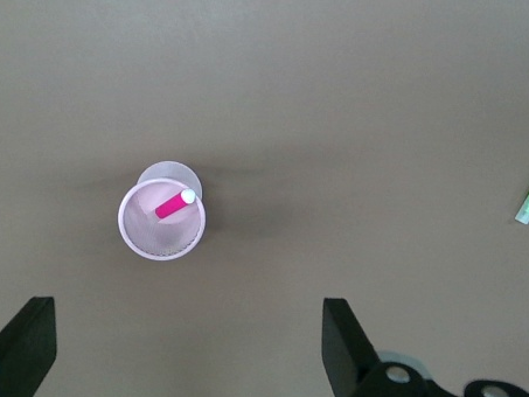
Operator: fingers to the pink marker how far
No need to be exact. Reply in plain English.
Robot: About 29 cm.
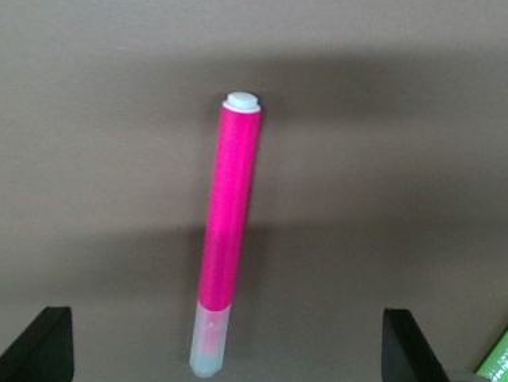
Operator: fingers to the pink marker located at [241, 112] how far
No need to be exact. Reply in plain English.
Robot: About 8 cm.
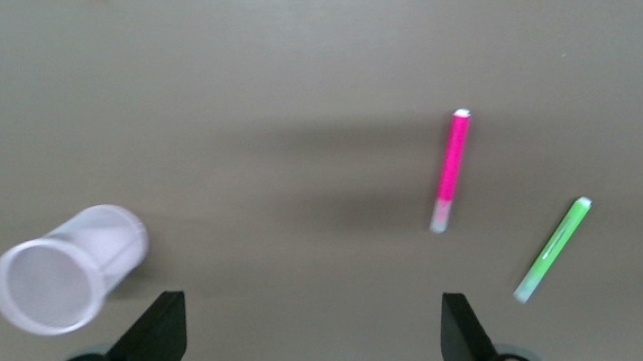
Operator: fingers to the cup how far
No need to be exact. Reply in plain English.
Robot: About 39 cm.
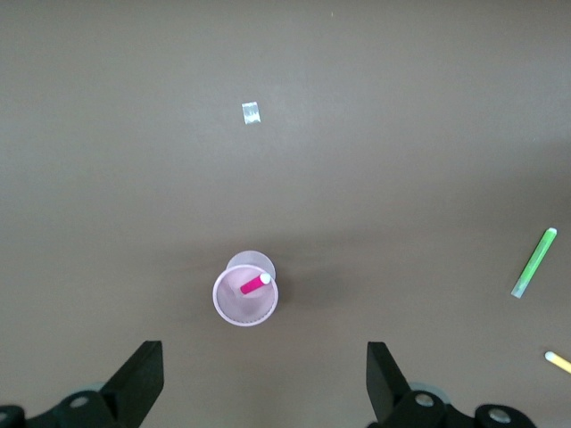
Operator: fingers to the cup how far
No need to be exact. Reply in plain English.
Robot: About 37 cm.
